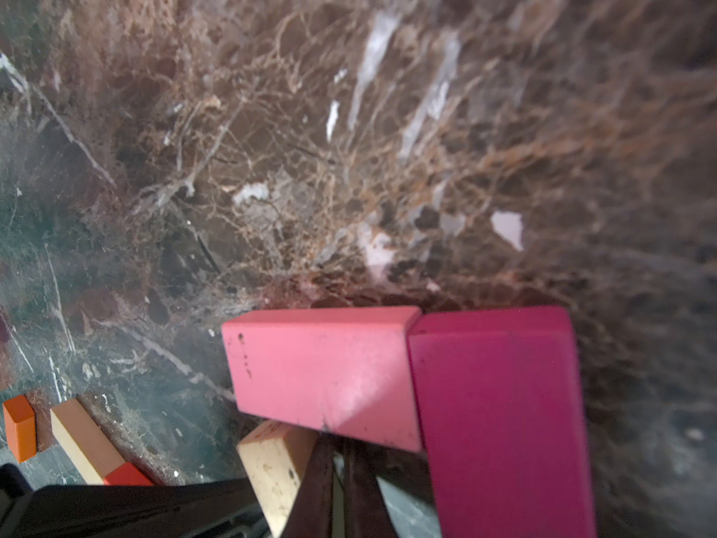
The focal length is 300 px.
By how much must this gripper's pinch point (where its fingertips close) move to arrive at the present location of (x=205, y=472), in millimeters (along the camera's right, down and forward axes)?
(-69, 40, 46)

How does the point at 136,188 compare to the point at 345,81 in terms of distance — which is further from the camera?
the point at 136,188

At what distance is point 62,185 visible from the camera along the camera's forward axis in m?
0.156

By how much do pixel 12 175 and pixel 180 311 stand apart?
0.184 metres

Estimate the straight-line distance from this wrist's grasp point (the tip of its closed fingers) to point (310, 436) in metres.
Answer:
0.009

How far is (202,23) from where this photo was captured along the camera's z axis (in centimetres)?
9.4

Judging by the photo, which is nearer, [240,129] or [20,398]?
[240,129]

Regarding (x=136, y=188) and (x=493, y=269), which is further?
(x=136, y=188)

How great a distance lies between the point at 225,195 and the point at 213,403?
84mm

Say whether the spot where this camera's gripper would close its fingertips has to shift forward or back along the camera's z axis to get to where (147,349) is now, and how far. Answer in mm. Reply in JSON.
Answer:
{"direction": "forward", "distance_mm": 51}

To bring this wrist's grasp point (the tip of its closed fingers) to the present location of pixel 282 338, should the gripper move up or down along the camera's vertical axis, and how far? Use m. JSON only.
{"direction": "up", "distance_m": 0.035}

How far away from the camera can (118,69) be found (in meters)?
0.117

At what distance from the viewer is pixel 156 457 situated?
0.161 m

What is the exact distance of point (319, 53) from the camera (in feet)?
0.257

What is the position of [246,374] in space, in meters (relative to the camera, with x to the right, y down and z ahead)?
(-0.035, 0.030, 0.090)

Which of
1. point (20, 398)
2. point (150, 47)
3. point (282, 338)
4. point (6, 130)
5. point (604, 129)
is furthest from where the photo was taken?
point (20, 398)

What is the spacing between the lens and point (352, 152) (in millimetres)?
79

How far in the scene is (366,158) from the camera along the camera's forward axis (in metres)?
0.078

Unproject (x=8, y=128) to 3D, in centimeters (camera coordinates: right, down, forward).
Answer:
(-22.2, -8.3, 17.7)

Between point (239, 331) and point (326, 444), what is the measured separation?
40 mm

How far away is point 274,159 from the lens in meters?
0.090

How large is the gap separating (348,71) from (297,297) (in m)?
0.060

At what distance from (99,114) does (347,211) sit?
132 mm

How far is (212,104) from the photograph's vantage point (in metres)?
0.098

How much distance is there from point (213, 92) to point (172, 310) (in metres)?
0.086

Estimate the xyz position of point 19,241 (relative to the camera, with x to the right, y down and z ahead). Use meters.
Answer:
(-0.249, -0.019, 0.203)

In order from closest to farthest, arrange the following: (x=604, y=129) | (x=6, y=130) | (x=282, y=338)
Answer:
(x=604, y=129)
(x=282, y=338)
(x=6, y=130)
